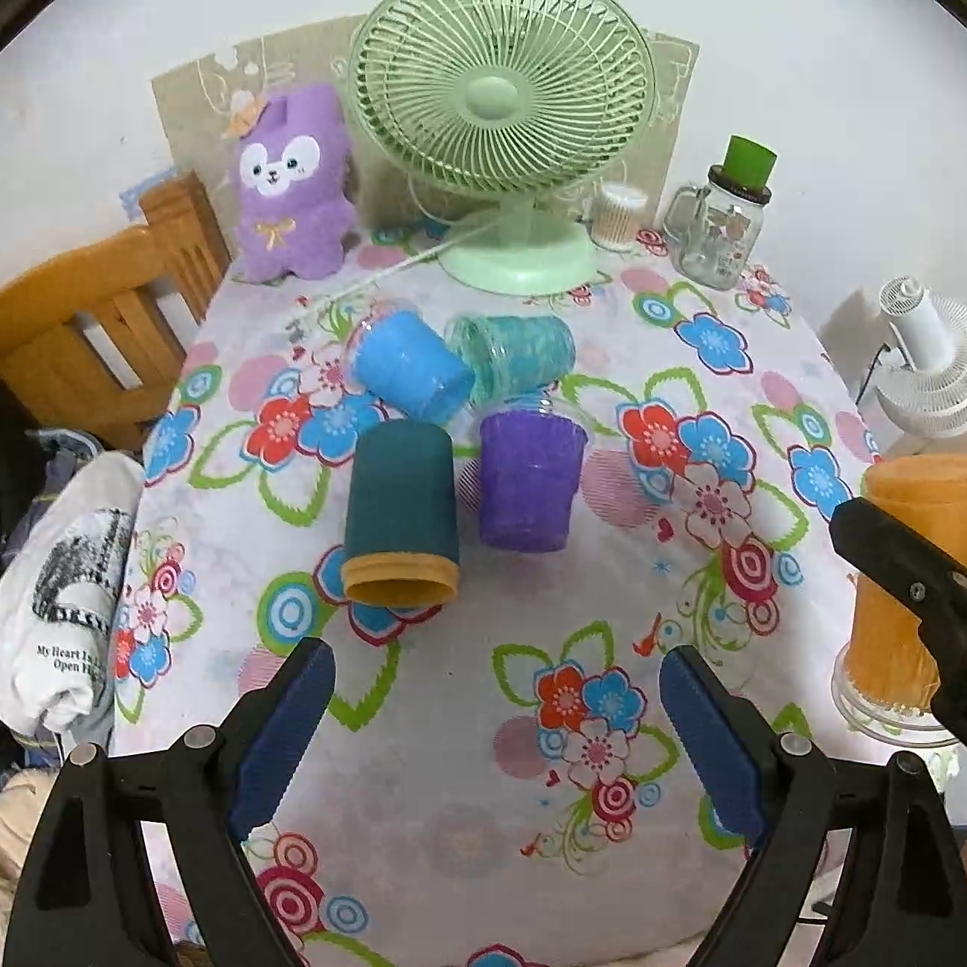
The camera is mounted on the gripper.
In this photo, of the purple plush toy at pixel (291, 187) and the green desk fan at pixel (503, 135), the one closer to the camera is the green desk fan.
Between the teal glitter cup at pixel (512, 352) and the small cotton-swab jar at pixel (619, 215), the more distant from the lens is the small cotton-swab jar.
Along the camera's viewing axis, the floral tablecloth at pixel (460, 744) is 244 millimeters out.
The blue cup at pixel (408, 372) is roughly 61 millimeters across.
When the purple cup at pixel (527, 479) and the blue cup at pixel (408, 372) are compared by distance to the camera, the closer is the purple cup.
